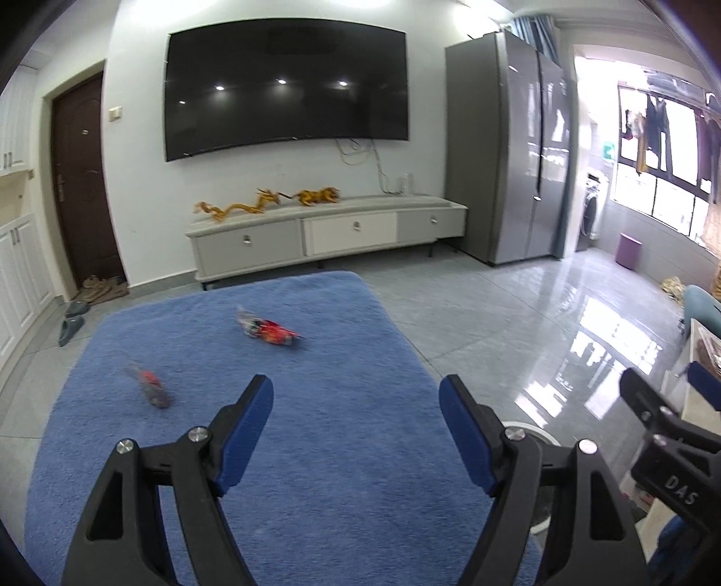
1. the blue cloth-covered table at (342, 405) vs the TV cabinet at (325, 235), which is further away
The TV cabinet
2. pixel (483, 196) vs pixel (222, 86), which is further away
Pixel (483, 196)
3. How far back from the lens is pixel (391, 126)?
1564 mm
4. What is the distance between the camera and pixel (143, 162)?
1120 mm
